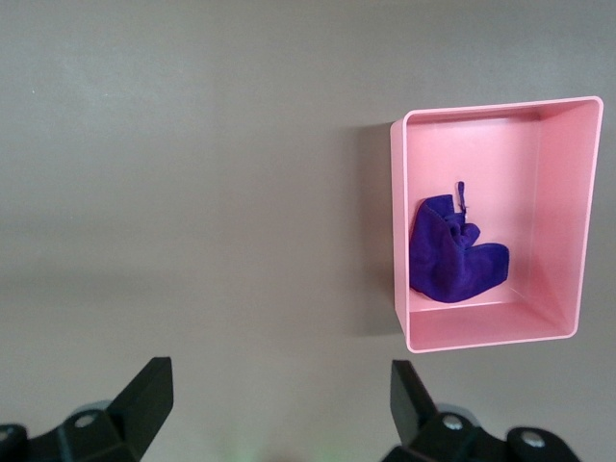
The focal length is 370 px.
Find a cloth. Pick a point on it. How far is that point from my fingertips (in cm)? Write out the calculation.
Where the fingertips would meet: pixel (285, 368), depth ≈ 16.4 cm
Cloth: pixel (448, 261), depth ≈ 55.2 cm
Ahead = object depth − fingertip depth = 55.2 − 16.4 = 38.8 cm
Right of the fingertips ≈ 21.5 cm
Down from the fingertips ≈ -1.7 cm
Total distance = √(ahead² + right² + down²) = √(38.8² + 21.5² + (-1.7)²) = 44.4 cm
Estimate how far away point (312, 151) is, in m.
0.54
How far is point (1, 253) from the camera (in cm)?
56.1
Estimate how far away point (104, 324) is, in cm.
59.7
